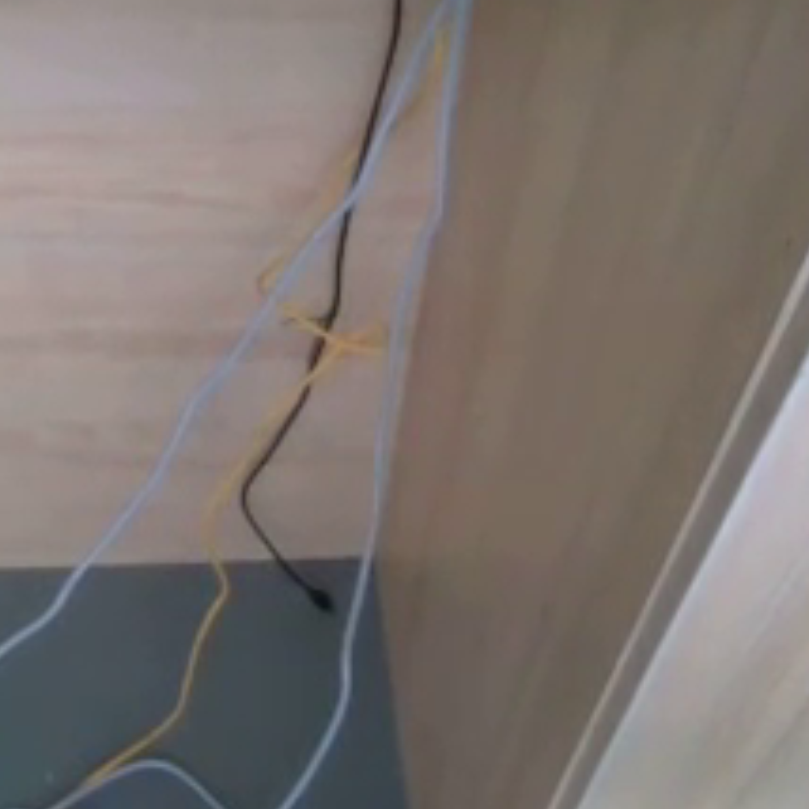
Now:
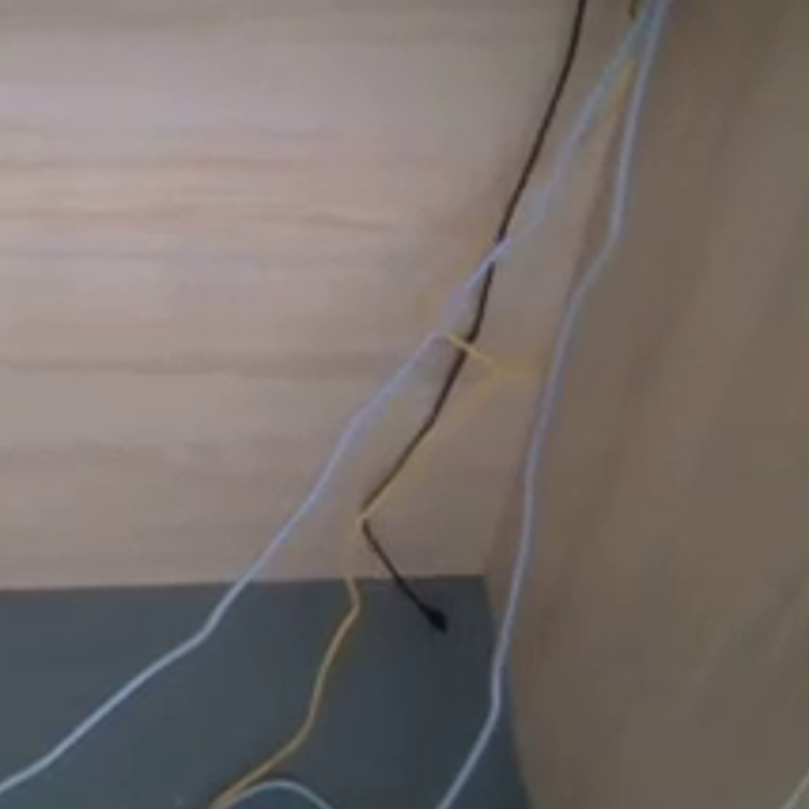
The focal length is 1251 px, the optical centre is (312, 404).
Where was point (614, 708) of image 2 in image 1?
[454, 685]
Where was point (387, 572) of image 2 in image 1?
[267, 554]
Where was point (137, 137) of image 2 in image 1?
out of view
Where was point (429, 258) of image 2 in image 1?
[277, 236]
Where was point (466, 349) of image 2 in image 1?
[318, 329]
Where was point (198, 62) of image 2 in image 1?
[20, 38]
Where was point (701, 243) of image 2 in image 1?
[503, 214]
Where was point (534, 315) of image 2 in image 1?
[390, 293]
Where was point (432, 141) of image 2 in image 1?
[266, 118]
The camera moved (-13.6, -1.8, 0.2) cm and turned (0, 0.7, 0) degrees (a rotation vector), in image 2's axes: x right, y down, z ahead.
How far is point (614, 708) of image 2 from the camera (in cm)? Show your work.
In image 1: (454, 685)
Lens distortion: small
Without the rotation = (454, 685) rotated by (0, -0.7, 0) degrees = (439, 685)
Shift in x = 439 − 614 = -175 px
Pixels from centre = 439 − 312 = 127 px
Depth = (focal length × move right − pixels from centre × move ahead) / shift = (1251 × (-13.6) − 127 × 0.2) / (-175) = (-17013.6 − 25.4) / (-175) = -17039 / (-175) = 97.4 cm
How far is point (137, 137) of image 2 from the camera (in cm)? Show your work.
In image 1: out of view, so can't triangulate
Depth ≈ 91.6 cm
